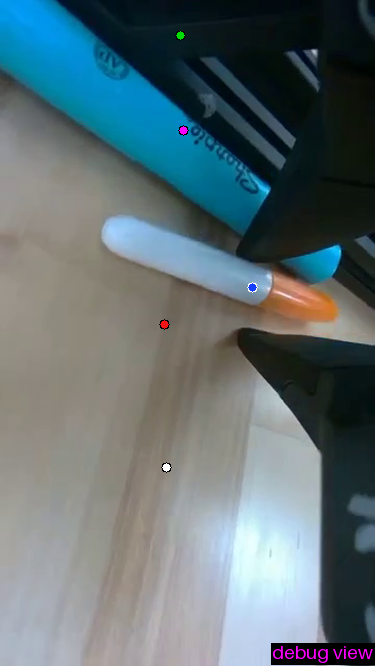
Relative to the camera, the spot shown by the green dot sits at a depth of eight centimetres.
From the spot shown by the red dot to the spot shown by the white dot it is four centimetres.
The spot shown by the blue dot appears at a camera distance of ten centimetres.
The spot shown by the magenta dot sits eight centimetres from the camera.
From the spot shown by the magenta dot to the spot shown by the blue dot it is five centimetres.
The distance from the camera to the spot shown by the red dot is nine centimetres.
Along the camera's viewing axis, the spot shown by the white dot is eight centimetres out.
